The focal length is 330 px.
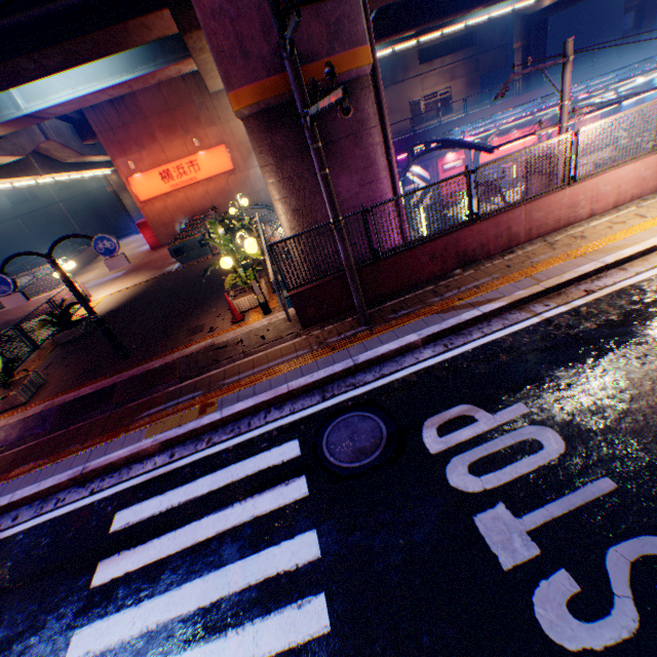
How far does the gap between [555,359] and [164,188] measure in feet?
79.9

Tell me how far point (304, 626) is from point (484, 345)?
4.97 m

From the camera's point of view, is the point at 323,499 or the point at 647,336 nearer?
the point at 323,499

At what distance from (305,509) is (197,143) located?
76.9ft

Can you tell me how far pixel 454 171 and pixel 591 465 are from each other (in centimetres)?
3207

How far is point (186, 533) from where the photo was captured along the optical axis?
470 centimetres

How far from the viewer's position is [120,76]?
1352 cm

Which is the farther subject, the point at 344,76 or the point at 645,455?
the point at 344,76

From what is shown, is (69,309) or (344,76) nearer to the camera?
(344,76)

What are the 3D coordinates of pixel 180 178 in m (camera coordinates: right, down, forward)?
(-9.92, -10.06, 21.97)

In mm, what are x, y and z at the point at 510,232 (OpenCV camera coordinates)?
(4507, -2374, 8125)

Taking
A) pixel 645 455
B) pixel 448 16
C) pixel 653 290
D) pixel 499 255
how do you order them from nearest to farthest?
pixel 645 455 → pixel 653 290 → pixel 499 255 → pixel 448 16

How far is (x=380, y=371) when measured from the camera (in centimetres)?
633

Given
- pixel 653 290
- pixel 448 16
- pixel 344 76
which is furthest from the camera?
pixel 448 16

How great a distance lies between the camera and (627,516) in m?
3.37

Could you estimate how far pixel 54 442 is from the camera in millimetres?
7230

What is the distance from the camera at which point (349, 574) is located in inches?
145

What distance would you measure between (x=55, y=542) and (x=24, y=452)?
3.23 meters

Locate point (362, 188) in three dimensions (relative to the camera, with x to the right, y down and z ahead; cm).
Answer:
(88, -360, 845)

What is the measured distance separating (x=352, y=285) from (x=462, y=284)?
9.00 feet

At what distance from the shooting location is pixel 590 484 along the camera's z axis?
371 cm

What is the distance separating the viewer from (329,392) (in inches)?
246

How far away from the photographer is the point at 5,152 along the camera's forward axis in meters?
15.0
